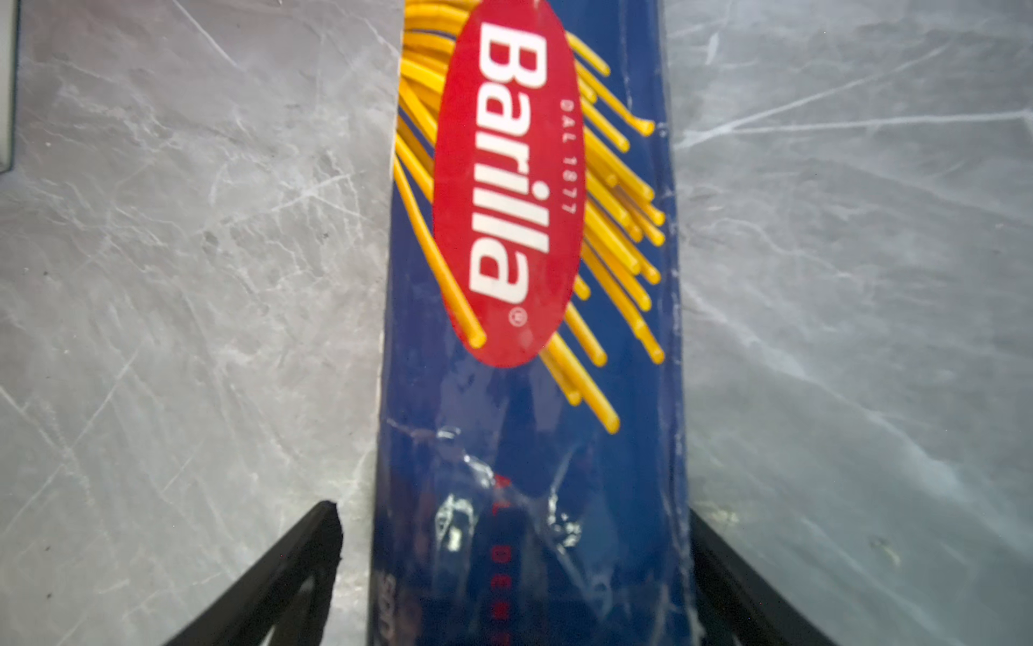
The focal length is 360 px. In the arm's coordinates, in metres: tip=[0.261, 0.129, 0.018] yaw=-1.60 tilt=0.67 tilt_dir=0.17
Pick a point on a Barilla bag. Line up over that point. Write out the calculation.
Barilla bag: pixel (579, 232)
Spot straight below the gripper: (508, 522)
Offset right in the picture ≈ 0.019 m
Offset up in the picture ≈ 0.065 m
Picture right, in the arm's axes = (cos(yaw), sin(yaw)) = (cos(-1.60), sin(-1.60)) = (-0.029, -1.000)
Picture up, in the arm's axes = (-sin(yaw), cos(yaw)) = (1.000, -0.029)
Move = offset right × picture right + offset up × picture up = 0.019 × (-0.029, -1.000) + 0.065 × (1.000, -0.029) = (0.064, -0.021) m
Target = tip + move = (0.261, 0.129) + (0.064, -0.021) = (0.325, 0.108) m
Length of the move = √(0.064² + (-0.021)²) = 0.067 m
Lined up already (within 0.02 m)? 0.067 ≥ 0.02, so no
